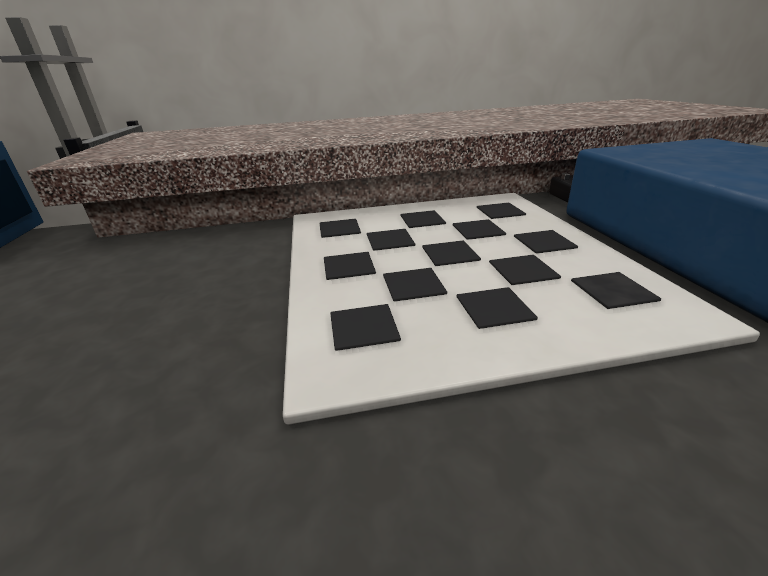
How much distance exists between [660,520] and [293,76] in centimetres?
358.7

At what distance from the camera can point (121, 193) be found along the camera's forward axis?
874mm

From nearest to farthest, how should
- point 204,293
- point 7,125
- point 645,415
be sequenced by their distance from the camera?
point 645,415
point 204,293
point 7,125

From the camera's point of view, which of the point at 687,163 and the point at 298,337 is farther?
the point at 687,163

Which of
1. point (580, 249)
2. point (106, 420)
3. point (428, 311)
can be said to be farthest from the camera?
point (580, 249)

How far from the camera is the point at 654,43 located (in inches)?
140.68

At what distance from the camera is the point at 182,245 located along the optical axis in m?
0.889

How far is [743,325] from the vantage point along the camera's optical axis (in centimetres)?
51.3

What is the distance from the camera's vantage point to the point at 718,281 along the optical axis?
59.4 cm

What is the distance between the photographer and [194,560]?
309mm

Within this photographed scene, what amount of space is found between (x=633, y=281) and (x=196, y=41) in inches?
138.38

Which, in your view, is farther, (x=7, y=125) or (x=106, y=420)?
(x=7, y=125)

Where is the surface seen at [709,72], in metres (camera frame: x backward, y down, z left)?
(-3.809, -2.160, -3.263)

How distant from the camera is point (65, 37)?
2364mm

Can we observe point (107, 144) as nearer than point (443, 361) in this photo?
No

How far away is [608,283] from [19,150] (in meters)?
4.247

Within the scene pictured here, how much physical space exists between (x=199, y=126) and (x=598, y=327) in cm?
356.0

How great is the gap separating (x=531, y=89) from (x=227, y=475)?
4095mm

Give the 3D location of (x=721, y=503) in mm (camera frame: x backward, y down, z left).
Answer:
(-330, 187, -293)

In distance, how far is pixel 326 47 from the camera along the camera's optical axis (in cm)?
310.6

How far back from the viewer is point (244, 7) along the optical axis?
2.884 metres

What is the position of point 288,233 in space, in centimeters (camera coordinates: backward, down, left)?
(-92.6, -13.3, 23.3)

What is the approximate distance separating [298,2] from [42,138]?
90.99 inches
